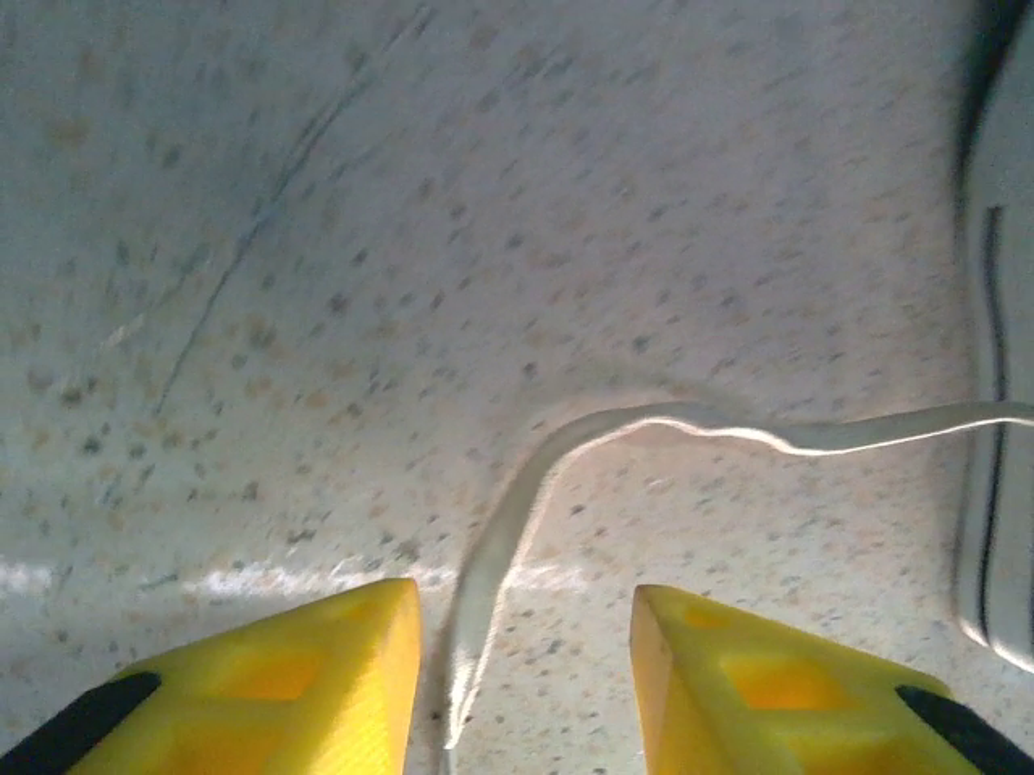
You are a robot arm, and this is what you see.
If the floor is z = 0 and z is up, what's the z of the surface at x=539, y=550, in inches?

0.0

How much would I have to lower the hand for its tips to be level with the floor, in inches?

1.6

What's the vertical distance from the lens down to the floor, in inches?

4.5

